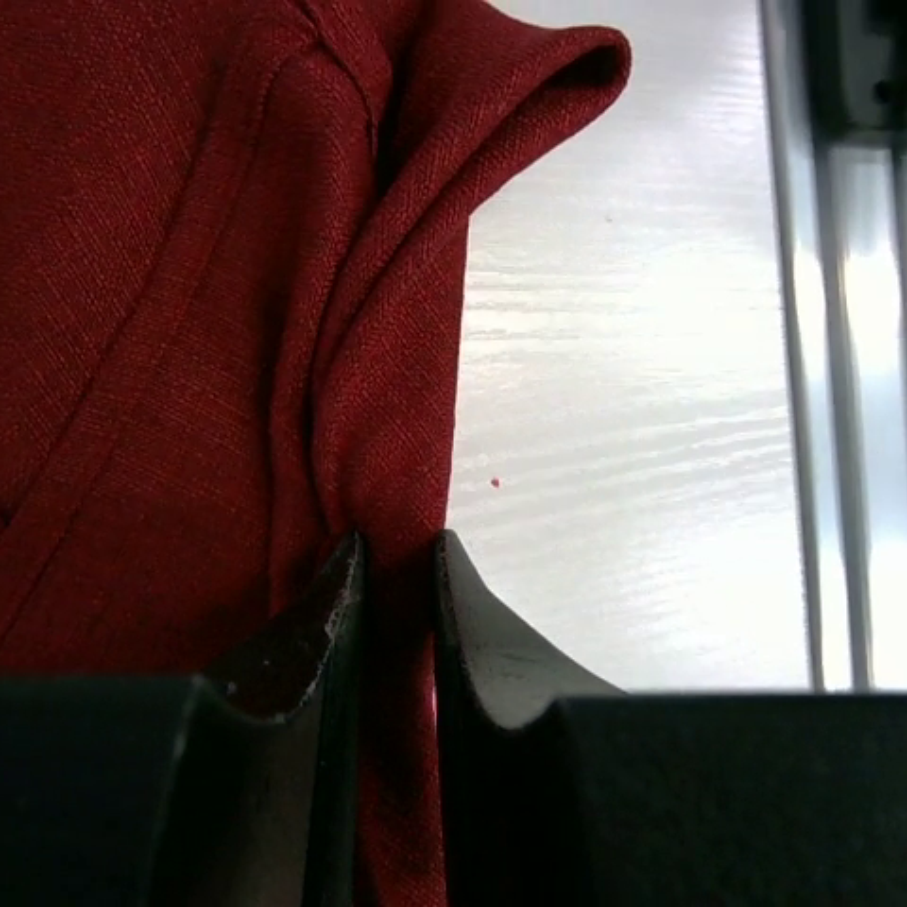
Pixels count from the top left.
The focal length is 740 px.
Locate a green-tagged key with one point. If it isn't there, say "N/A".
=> N/A
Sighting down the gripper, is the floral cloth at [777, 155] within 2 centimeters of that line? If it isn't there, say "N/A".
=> N/A
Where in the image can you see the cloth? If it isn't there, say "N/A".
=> [384, 341]
